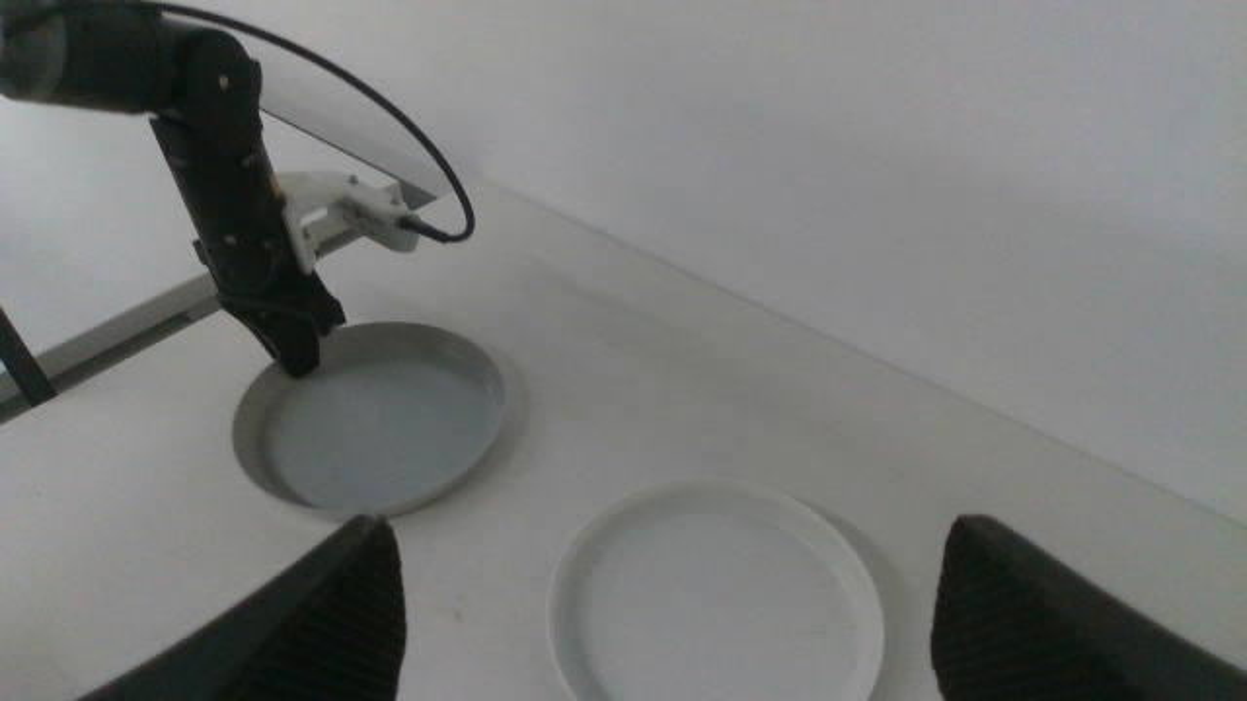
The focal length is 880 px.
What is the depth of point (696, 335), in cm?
71.0
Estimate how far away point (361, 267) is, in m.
0.785
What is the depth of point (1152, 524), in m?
0.563
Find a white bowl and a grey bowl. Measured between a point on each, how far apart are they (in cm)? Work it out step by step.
White bowl: at (716, 592), depth ≈ 52.9 cm
Grey bowl: at (373, 413), depth ≈ 64.4 cm
Gap in the image plane ≈ 25.8 cm
Depth gap = 64.4 - 52.9 = 11.5 cm
Total distance = √(gap in the image plane² + depth gap²) = √(25.8² + 11.5²) = 28.2 cm
